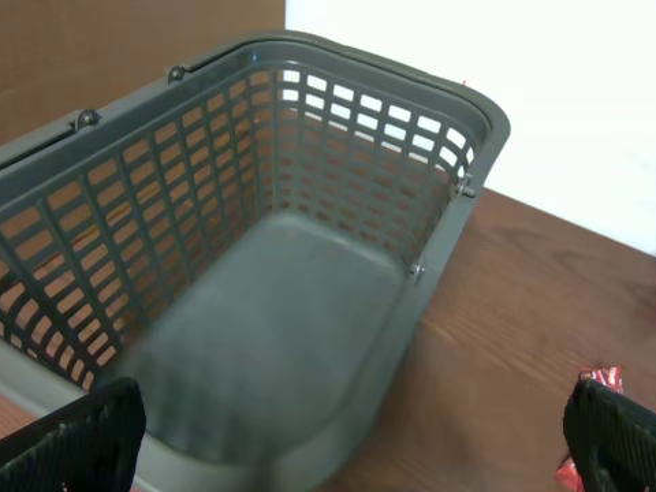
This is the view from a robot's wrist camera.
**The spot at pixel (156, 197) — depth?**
17.1 inches.

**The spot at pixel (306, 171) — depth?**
23.0 inches.

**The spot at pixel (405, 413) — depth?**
19.5 inches.

